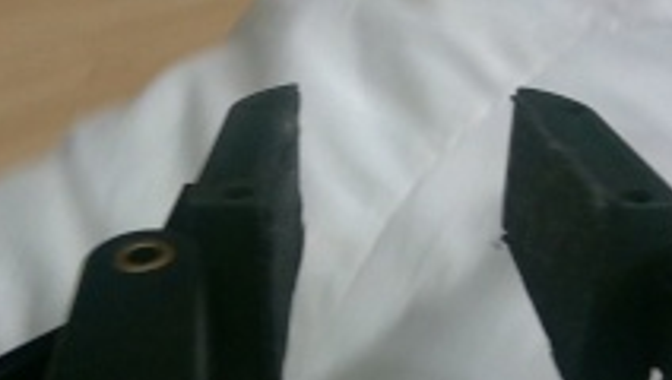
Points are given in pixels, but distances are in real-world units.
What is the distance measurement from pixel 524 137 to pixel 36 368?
0.220 feet

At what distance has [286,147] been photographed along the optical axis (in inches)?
3.63

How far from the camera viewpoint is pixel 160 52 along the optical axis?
318 mm

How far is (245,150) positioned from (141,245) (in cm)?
2.0

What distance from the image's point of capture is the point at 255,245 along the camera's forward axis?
0.247 feet

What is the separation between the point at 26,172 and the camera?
0.253 metres

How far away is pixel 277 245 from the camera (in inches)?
3.11

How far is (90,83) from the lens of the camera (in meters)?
0.298

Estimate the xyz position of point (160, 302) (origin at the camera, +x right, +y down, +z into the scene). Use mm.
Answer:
(-16, 10, 65)

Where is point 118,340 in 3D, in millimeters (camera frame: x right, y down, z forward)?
(-18, 13, 60)

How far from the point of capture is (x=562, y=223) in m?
0.084

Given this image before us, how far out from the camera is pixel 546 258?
0.090m

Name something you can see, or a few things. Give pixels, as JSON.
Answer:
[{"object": "cloth", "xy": [626, 61]}]

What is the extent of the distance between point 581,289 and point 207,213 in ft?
0.141

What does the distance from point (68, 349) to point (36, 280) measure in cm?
17.4
